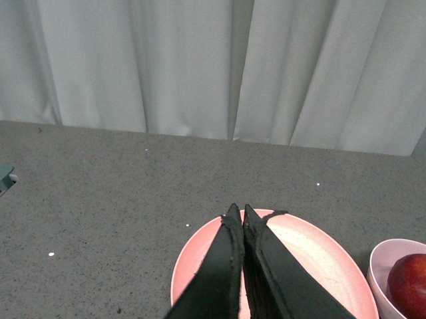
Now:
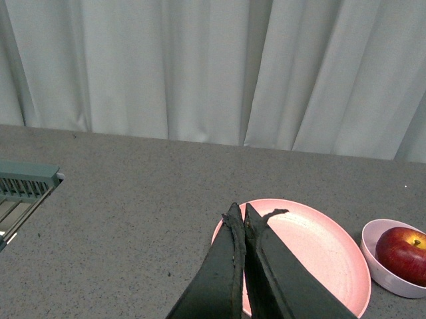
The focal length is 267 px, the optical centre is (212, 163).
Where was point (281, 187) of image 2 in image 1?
[273, 191]
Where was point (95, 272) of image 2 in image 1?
[25, 307]
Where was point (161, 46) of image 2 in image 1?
[129, 22]
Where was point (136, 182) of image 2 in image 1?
[100, 185]
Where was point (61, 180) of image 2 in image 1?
[14, 182]
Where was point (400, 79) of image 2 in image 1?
[423, 58]
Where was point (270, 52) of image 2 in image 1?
[260, 26]
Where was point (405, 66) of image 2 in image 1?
out of view
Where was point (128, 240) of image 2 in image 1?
[76, 262]
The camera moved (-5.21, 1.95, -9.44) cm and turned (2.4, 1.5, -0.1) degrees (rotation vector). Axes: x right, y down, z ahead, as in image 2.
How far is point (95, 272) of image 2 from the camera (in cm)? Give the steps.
Same point in image 1: (25, 307)
Lens distortion: small
Corrected for the turn = (25, 307) rotated by (-2.4, -1.5, 0.1) degrees = (9, 324)
Shift in x = 9 - 95 = -86 px
Pixels from centre = 9 - 212 = -203 px
Depth = (focal length · move right - pixels from centre · move ahead) / shift = (267 · (-5.21) - (-203) · (-9.44)) / (-86) = (-1391.07 - 1916.32) / (-86) = -3307.39 / (-86) = 38.5 cm
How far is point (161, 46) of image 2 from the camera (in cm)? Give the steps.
Same point in image 1: (129, 22)
Lens distortion: small
Corrected for the turn = (129, 22) rotated by (-2.4, -1.5, 0.1) degrees = (123, 35)
Shift in x = 123 - 161 = -38 px
Pixels from centre = 123 - 212 = -89 px
Depth = (focal length · move right - pixels from centre · move ahead) / shift = (267 · (-5.21) - (-89) · (-9.44)) / (-38) = (-1391.07 - 840.16) / (-38) = -2231.23 / (-38) = 58.7 cm
